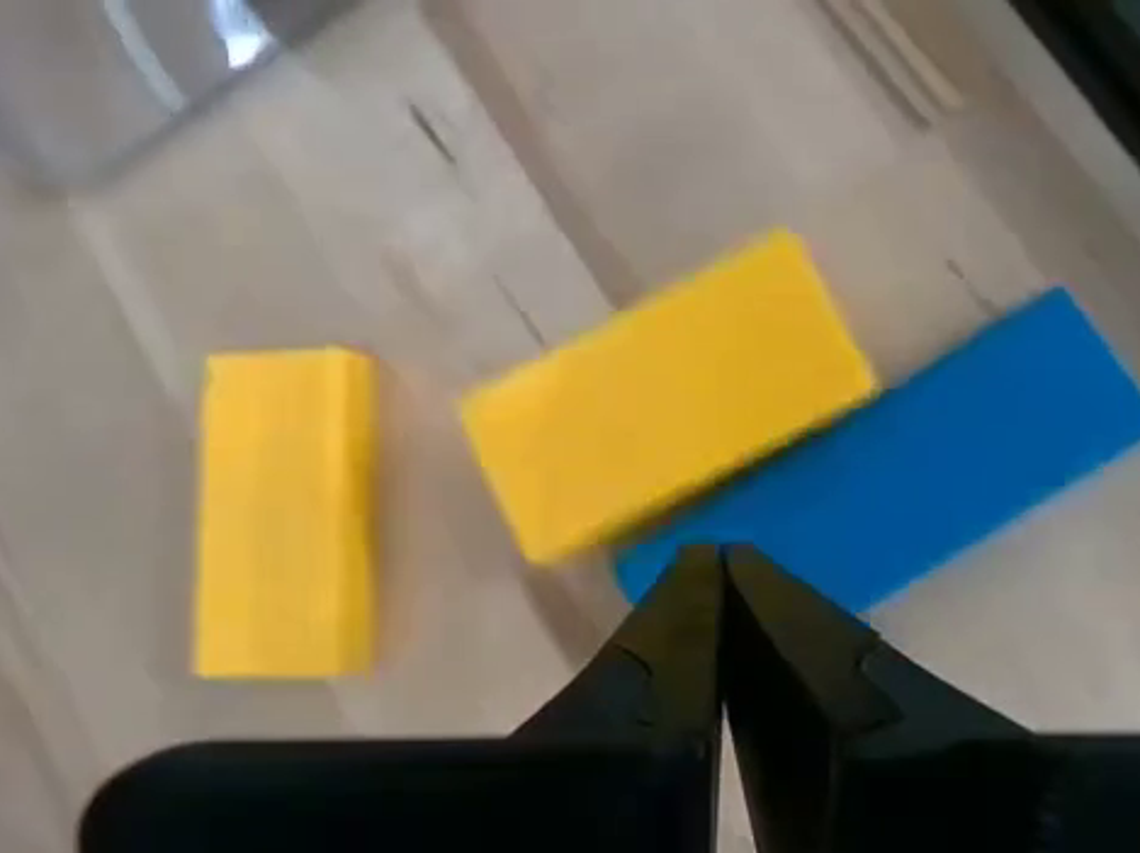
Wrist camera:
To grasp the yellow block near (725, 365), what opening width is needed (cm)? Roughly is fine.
About 3 cm across.
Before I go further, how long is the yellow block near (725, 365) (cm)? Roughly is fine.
About 6 cm, I think.
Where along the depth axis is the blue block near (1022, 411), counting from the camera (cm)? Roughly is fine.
It's 13 cm away.
